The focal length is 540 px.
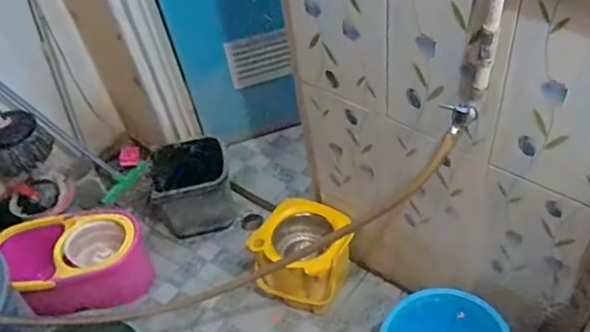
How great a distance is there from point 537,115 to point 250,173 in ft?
4.129

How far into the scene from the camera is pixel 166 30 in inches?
73.11

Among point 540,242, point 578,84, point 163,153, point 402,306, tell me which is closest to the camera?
point 578,84

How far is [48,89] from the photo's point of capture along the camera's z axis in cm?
209.9

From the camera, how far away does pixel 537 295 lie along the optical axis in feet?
3.808

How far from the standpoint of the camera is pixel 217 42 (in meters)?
1.918

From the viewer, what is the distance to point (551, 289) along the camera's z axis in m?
1.114

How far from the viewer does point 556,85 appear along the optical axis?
0.827 m

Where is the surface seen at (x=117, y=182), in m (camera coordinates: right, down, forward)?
(-0.610, 0.062, 1.991)

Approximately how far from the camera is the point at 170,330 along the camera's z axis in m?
1.602

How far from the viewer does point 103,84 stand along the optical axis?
2.141 meters

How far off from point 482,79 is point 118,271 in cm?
135.2

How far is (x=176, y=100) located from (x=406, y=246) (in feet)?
3.302

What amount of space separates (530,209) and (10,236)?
4.760 ft

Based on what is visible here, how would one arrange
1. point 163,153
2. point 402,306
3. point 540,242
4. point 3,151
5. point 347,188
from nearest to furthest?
point 540,242 → point 402,306 → point 347,188 → point 3,151 → point 163,153

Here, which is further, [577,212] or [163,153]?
[163,153]

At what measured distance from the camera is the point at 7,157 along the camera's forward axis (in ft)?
5.555

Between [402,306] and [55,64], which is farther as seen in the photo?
[55,64]

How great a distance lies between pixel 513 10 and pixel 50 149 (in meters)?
1.476

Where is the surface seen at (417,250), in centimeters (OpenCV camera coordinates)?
(33.5, 22.9, 141.8)

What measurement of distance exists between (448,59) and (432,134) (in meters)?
0.176

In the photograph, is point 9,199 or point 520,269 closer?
point 520,269

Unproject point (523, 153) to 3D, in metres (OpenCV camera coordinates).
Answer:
(0.424, -0.024, 0.950)
